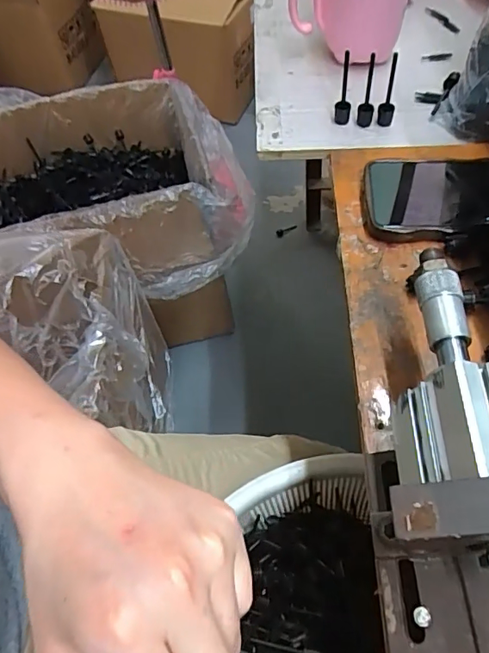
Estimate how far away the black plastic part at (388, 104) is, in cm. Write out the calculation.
Opposite edges: (394, 51), (383, 127)
Real span ≈ 6.7 cm
Span in the image = √((394 − 383)² + (127 − 51)²) = 77 px
Focal length ≈ 490 px
Depth = focal length × real span ÷ span in the image = 490 × 6.7 ÷ 77 = 42.6 cm
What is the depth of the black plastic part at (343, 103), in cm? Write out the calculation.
Opposite edges: (345, 50), (341, 125)
Real span ≈ 6.6 cm
Span in the image = √((345 − 341)² + (125 − 50)²) = 75 px
Depth = focal length × real span ÷ span in the image = 490 × 6.6 ÷ 75 = 43.1 cm
